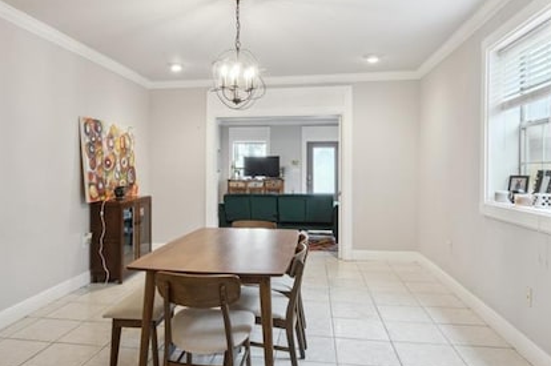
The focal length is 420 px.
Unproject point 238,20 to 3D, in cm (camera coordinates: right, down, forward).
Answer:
(-32, -138, 358)

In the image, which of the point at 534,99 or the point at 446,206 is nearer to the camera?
the point at 534,99

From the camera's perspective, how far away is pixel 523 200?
3084mm

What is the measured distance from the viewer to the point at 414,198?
18.9 feet

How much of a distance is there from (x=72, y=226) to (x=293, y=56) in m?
3.01

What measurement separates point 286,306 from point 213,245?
631 millimetres

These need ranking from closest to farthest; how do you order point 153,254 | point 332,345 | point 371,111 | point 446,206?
1. point 153,254
2. point 332,345
3. point 446,206
4. point 371,111

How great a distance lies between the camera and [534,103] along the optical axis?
3190 mm

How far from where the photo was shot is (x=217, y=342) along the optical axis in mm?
1968

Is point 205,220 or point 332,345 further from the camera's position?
point 205,220

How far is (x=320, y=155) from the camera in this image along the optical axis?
10976 mm

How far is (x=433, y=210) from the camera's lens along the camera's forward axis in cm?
508

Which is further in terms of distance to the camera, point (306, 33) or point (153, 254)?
point (306, 33)

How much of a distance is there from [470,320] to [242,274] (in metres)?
2.43

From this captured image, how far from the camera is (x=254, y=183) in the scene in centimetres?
1036

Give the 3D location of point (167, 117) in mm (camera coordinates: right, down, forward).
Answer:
(-1590, -946, 5967)

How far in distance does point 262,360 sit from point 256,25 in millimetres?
2758

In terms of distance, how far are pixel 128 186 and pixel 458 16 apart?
3905 millimetres

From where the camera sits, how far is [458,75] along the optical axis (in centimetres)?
428

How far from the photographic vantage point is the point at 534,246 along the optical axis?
2.85m

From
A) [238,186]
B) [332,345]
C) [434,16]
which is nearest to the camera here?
[332,345]

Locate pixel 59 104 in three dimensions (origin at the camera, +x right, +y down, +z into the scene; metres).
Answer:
(-2.05, -0.74, 3.78)

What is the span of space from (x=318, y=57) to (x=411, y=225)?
253 centimetres
